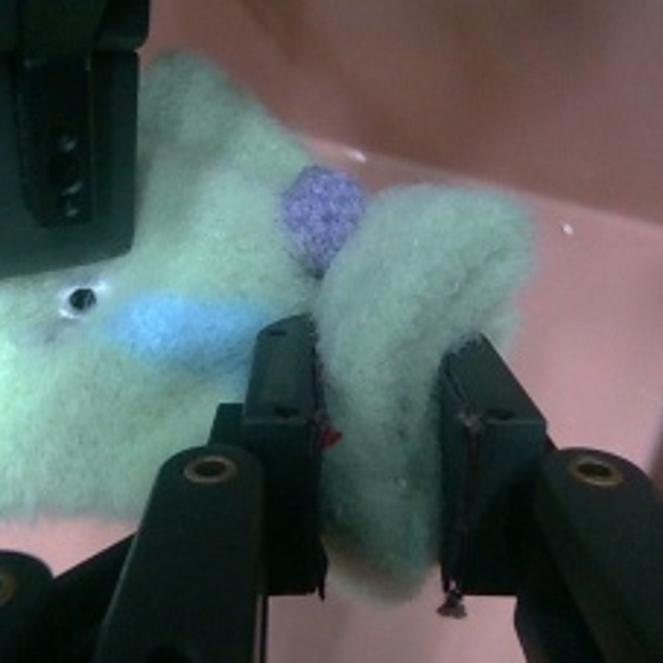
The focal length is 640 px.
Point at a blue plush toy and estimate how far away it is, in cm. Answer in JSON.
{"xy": [21, 389], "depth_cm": 8.4}
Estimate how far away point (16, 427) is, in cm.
8.3
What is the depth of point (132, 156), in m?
0.080
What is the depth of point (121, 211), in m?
0.085
